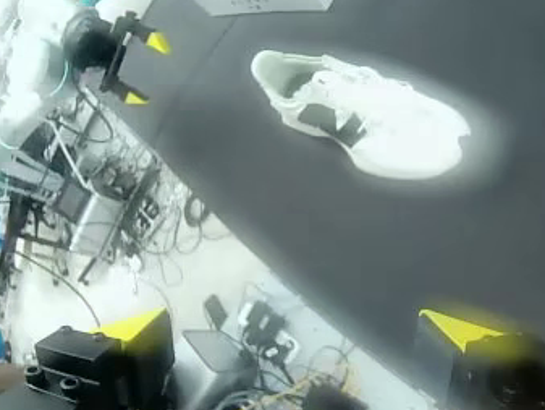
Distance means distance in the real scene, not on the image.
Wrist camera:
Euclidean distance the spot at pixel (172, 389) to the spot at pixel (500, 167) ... 1219 mm
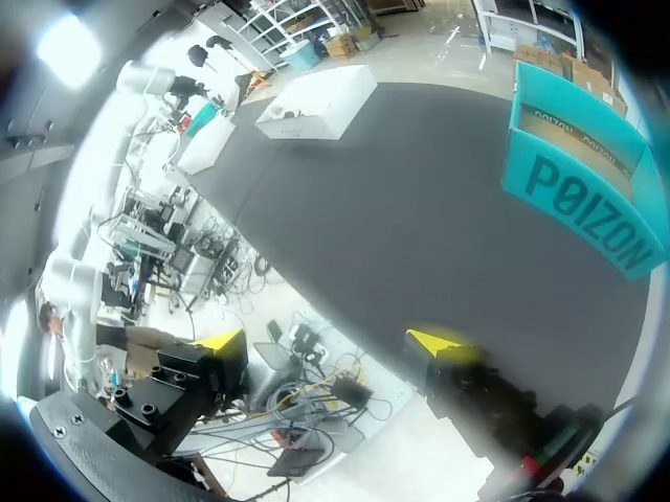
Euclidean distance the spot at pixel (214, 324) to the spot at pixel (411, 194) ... 2087 mm
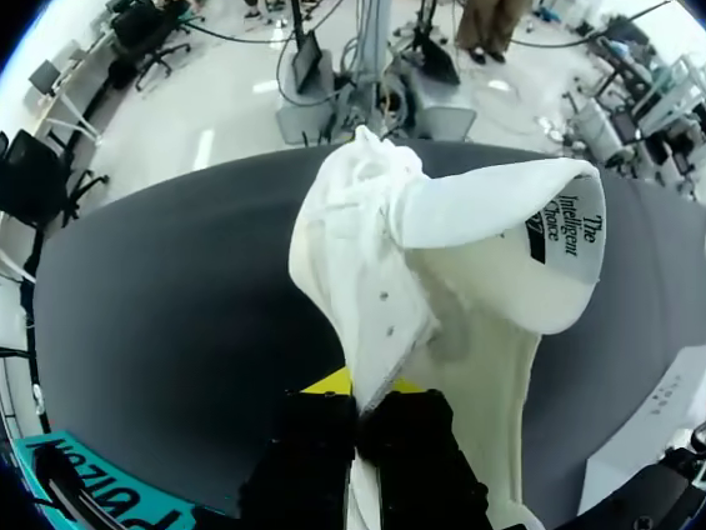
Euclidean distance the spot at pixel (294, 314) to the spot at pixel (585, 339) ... 311 mm
